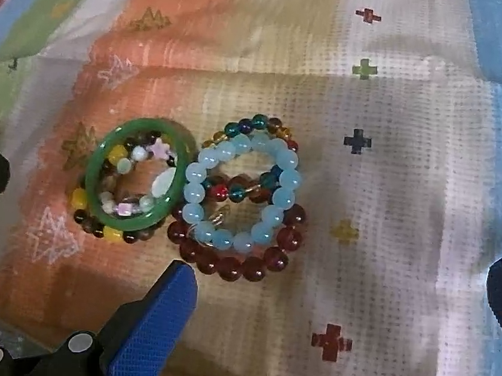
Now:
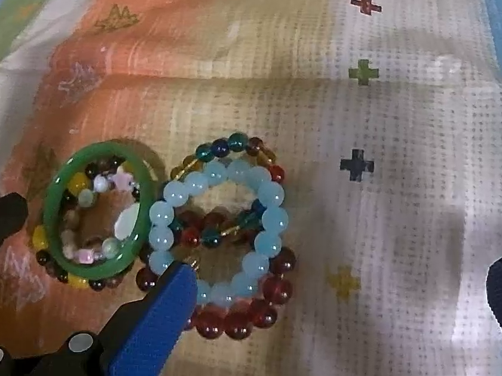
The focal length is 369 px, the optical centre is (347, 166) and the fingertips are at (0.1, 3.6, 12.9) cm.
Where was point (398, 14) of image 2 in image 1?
[395, 23]
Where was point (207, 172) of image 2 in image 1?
[234, 142]
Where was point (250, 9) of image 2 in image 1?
[270, 17]
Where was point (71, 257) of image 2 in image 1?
[110, 211]
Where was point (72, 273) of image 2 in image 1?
[108, 226]
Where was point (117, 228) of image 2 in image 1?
[154, 187]
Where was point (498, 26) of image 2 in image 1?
[481, 34]
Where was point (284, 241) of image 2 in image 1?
[296, 198]
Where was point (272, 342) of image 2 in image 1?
[283, 283]
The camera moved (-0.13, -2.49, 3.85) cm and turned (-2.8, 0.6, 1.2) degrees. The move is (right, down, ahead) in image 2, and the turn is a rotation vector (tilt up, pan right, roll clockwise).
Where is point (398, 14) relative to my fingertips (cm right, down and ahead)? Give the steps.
Same point in image 1: (395, 23)
Lens distortion: noticeable, but triangulation still works here
Without the rotation = (395, 23) rotated by (2.8, -0.6, -1.2) degrees = (389, 1)
Shift in y = 1 - 14 = -13 px
Pixels from centre = 1 - 166 = -165 px
Depth = (focal length · move down - pixels from centre · move ahead) / shift = (369 · (-2.49) - (-165) · 3.85) / (-13) = (-918.81 - (-635.25)) / (-13) = -283.56 / (-13) = 21.8 cm
Right of the camera ≈ 3.2 cm
Down from the camera ≈ -9.6 cm
Offset = (right, down, depth) - fingertips = (3.2, -9.6, 21.8) - (0.1, 3.6, 12.9) = (3.1, -13.2, 8.9) cm
Between the fingers? no
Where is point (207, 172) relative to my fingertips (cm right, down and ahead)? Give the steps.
Same point in image 1: (234, 142)
Lens distortion: small
Without the rotation = (234, 142) rotated by (2.8, -0.6, -1.2) degrees = (229, 126)
Shift in y = 126 - 172 = -46 px
Pixels from centre = 126 - 166 = -40 px
Depth = (focal length · move down - pixels from centre · move ahead) / shift = (369 · (-2.49) - (-40) · 3.85) / (-46) = (-918.81 - (-154)) / (-46) = -764.81 / (-46) = 16.6 cm
Right of the camera ≈ -6.7 cm
Down from the camera ≈ 0.3 cm
Offset = (right, down, depth) - fingertips = (-6.7, 0.3, 16.6) - (0.1, 3.6, 12.9) = (-6.8, -3.3, 3.7) cm
Between the fingers? no
